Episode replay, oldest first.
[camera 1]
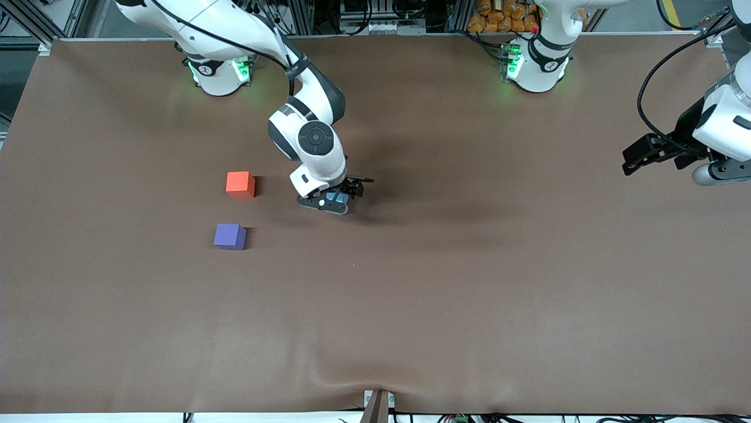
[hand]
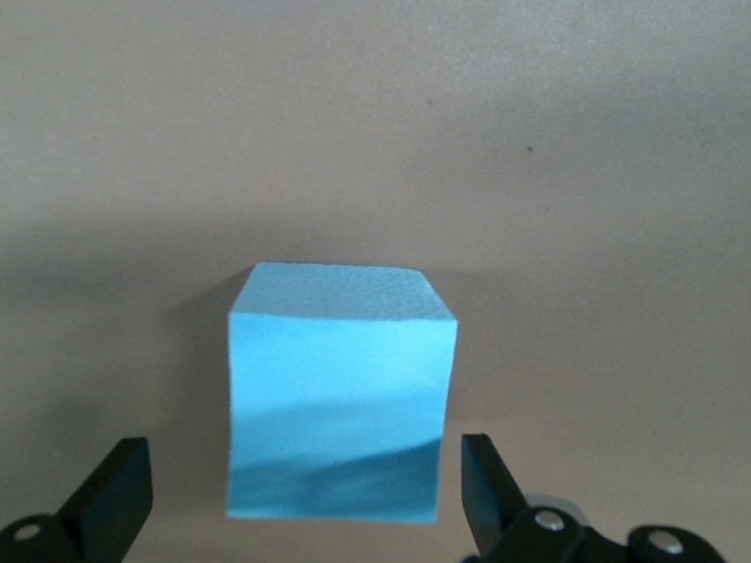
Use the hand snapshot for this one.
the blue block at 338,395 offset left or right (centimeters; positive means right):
1.0
